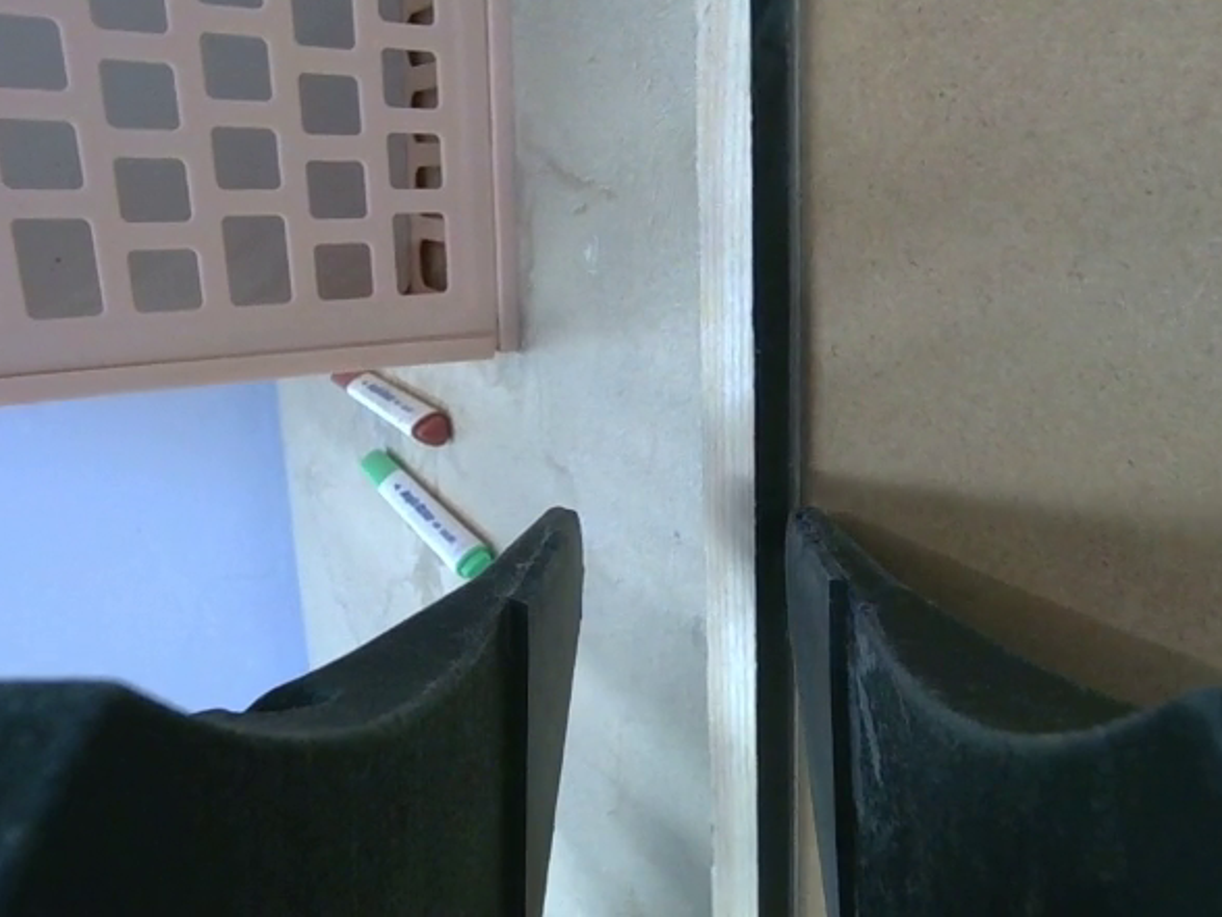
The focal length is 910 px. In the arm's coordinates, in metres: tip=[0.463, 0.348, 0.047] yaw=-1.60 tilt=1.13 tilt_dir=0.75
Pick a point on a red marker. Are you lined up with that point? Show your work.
Red marker: at (416, 418)
Going straight down, the gripper lands at: (750, 512)
Error right in the picture ~ -0.197 m
Error up in the picture ~ -0.014 m (measured parallel to the ground, though from here the point appears above the landing spot)
Picture right, in the arm's axes = (cos(yaw), sin(yaw)) = (cos(-1.60), sin(-1.60)) = (-0.029, -1.000)
Picture up, in the arm's axes = (-sin(yaw), cos(yaw)) = (1.000, -0.029)
Move = error right * picture right + error up * picture up = -0.197 * (-0.029, -1.000) + (-0.014) * (1.000, -0.029) = (-0.008, 0.197) m
Goal = tip + move = (0.463, 0.348) + (-0.008, 0.197) = (0.455, 0.545) m
Distance to move = sqrt((-0.008)**2 + 0.197**2) = 0.197 m
Lined up (within 0.02 m)? 0.197 >= 0.02, so no
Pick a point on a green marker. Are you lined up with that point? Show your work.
Green marker: at (393, 481)
Going straight down, the gripper lands at: (750, 512)
Error right in the picture ~ -0.237 m
Error up in the picture ~ -0.046 m (measured parallel to the ground, though from here the point appears above the landing spot)
Picture right, in the arm's axes = (cos(yaw), sin(yaw)) = (cos(-1.60), sin(-1.60)) = (-0.029, -1.000)
Picture up, in the arm's axes = (-sin(yaw), cos(yaw)) = (1.000, -0.029)
Move = error right * picture right + error up * picture up = -0.237 * (-0.029, -1.000) + (-0.046) * (1.000, -0.029) = (-0.039, 0.238) m
Goal = tip + move = (0.463, 0.348) + (-0.039, 0.238) = (0.424, 0.586) m
Distance to move = sqrt((-0.039)**2 + 0.238**2) = 0.241 m
Lined up (within 0.02 m)? 0.241 >= 0.02, so no
